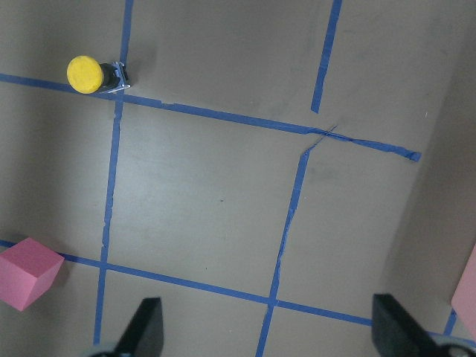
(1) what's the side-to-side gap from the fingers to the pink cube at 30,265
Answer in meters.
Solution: 0.288 meters to the left
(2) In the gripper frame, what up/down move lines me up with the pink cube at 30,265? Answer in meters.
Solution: 0.085 meters down
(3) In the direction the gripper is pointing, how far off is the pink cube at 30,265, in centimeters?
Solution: 28.0 centimeters
